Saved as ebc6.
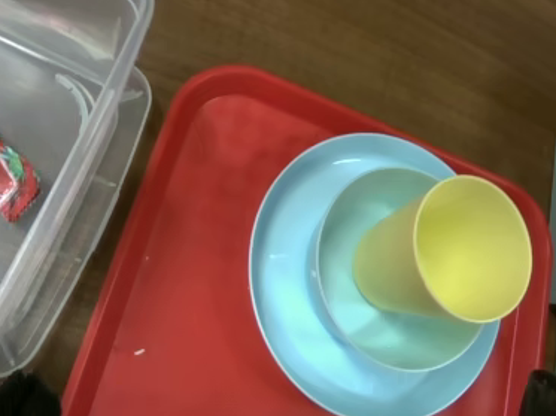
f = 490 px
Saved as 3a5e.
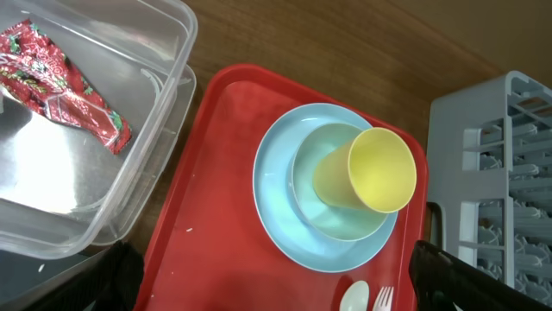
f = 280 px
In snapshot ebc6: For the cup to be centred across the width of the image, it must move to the left.
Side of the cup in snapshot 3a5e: right.
